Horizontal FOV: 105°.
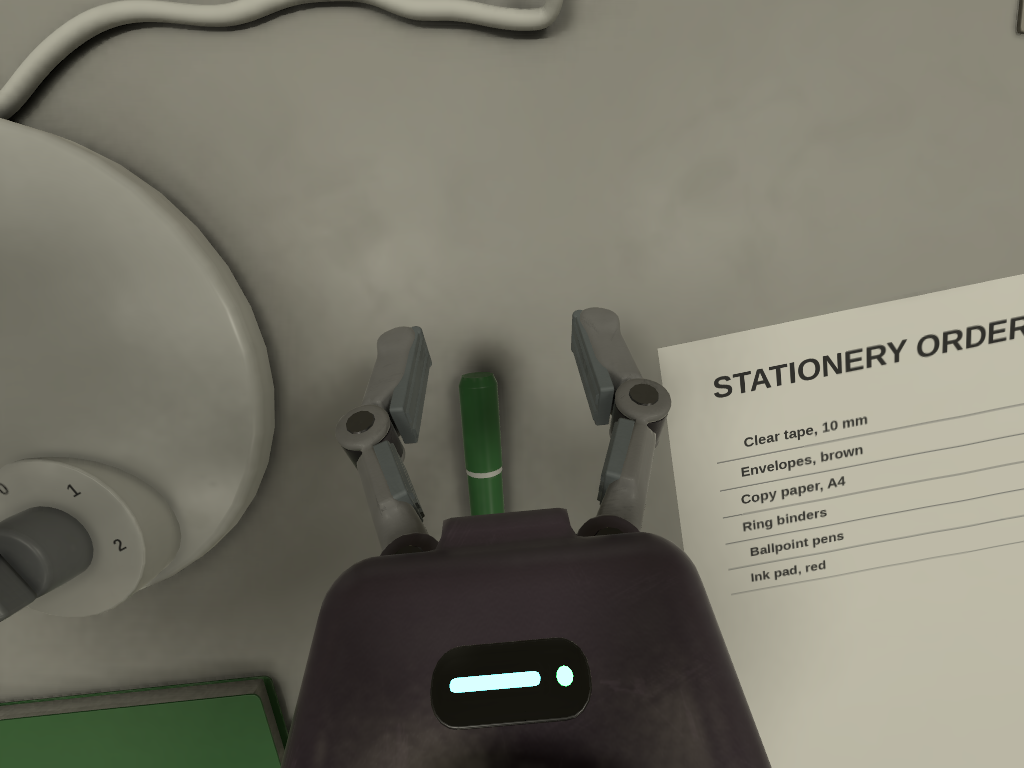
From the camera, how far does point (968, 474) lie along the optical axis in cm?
19.0

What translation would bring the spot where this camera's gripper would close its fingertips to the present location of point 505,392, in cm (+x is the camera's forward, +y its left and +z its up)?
(6.1, -0.1, -1.3)

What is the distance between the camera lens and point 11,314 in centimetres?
14.1

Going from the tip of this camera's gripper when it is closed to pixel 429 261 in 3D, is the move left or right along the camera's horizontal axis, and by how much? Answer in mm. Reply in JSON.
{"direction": "left", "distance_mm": 32}

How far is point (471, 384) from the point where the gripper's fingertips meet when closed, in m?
0.047

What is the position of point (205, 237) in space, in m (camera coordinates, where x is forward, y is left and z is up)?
(0.163, 0.128, 0.061)

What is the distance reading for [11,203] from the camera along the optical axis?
142 mm

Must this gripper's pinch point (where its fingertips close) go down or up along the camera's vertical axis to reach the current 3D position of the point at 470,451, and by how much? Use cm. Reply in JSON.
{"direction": "down", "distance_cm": 3.9}

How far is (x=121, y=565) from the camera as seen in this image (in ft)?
0.514

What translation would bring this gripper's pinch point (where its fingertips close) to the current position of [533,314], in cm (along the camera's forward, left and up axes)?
(5.4, -1.3, 2.1)

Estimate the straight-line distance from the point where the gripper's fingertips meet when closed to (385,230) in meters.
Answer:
0.088

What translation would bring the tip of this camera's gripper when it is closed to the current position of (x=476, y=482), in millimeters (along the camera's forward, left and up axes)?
(53, 12, -53)

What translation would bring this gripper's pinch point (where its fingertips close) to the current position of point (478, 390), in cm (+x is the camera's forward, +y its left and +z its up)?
(4.3, 1.0, -1.2)

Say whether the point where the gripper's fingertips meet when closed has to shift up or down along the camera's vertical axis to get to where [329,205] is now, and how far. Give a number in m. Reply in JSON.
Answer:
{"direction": "up", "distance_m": 0.065}

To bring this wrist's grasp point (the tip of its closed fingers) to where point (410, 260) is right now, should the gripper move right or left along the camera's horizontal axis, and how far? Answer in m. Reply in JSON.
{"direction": "left", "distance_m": 0.040}

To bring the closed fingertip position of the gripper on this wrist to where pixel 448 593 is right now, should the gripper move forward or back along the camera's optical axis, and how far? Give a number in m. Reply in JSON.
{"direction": "back", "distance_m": 0.066}

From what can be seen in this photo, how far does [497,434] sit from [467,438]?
0.043 feet

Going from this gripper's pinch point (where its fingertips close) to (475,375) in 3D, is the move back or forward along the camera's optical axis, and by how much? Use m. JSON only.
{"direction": "forward", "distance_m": 0.049}

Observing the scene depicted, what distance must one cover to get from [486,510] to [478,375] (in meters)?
0.061
